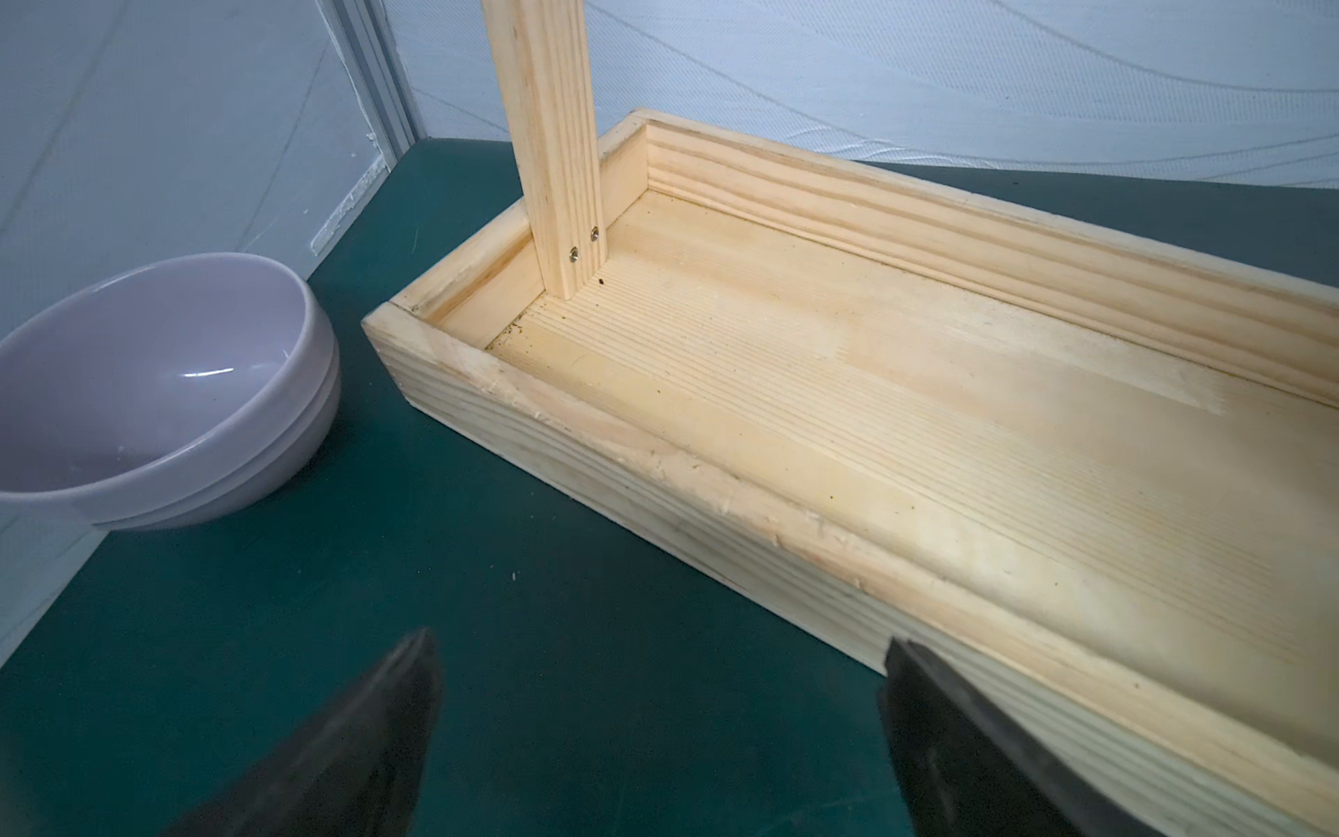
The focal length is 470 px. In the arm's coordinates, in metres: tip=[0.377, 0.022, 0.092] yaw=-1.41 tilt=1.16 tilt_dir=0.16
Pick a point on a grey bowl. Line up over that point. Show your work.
Grey bowl: at (169, 381)
Going straight down, the gripper lands at: (662, 729)
Gap right in the picture ≈ -0.230 m
Gap up in the picture ≈ 0.125 m
Picture right, in the arm's axes = (cos(yaw), sin(yaw)) = (cos(-1.41), sin(-1.41)) = (0.160, -0.987)
Picture up, in the arm's axes = (-sin(yaw), cos(yaw)) = (0.987, 0.160)
Move = gap right × picture right + gap up × picture up = -0.230 × (0.160, -0.987) + 0.125 × (0.987, 0.160) = (0.087, 0.247) m
Target = tip + move = (0.377, 0.022) + (0.087, 0.247) = (0.464, 0.269) m
Distance to move = √(0.087² + 0.247²) = 0.262 m
Lined up before the move (within 0.02 m)? 0.262 ≥ 0.02, so no
